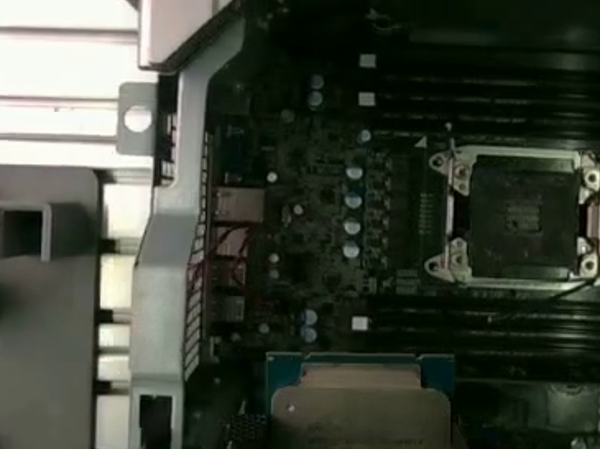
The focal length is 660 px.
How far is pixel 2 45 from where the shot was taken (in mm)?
372

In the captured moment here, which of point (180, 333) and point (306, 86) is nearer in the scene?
point (180, 333)

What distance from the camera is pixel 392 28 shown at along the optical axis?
0.319 metres

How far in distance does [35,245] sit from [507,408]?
27.0cm

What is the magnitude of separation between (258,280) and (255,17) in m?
0.154

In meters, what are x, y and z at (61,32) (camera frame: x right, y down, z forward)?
(-0.136, -0.110, 0.371)

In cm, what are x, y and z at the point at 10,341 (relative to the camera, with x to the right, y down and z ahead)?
(-16.1, 6.5, 37.1)

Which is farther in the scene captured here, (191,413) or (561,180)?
(561,180)

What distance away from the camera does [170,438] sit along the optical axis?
20.5 cm

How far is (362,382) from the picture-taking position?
15.7 cm

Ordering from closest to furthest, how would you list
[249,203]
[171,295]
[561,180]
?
[171,295]
[249,203]
[561,180]

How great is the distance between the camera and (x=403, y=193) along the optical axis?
1.125 ft

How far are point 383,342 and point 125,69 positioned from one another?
0.209 metres

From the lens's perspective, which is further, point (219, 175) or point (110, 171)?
point (110, 171)

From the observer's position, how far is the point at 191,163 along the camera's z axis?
216 mm

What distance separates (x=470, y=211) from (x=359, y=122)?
0.076 meters

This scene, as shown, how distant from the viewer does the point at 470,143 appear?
0.345 meters

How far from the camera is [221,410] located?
29.2 centimetres

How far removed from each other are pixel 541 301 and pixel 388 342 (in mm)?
85

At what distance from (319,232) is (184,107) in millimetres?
149

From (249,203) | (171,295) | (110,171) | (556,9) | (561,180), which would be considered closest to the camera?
(171,295)

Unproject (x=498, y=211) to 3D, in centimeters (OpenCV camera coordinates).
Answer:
(10.6, -0.7, 34.5)

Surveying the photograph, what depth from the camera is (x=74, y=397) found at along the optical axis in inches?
14.65
